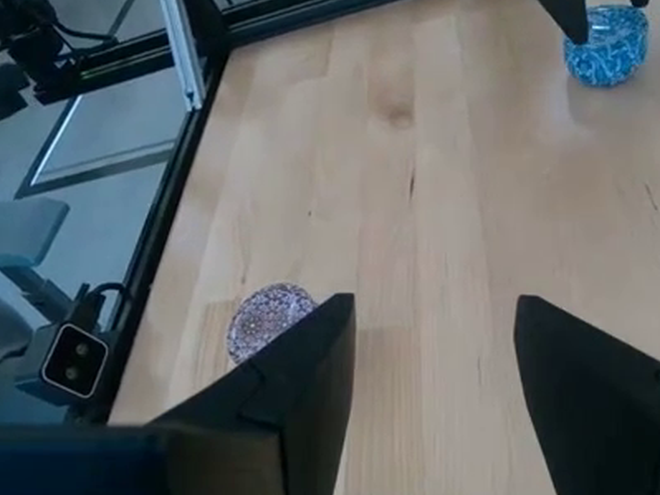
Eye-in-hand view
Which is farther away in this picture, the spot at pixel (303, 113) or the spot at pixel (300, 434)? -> the spot at pixel (303, 113)
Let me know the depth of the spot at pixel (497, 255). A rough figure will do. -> about 354 mm
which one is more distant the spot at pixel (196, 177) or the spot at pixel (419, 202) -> the spot at pixel (196, 177)
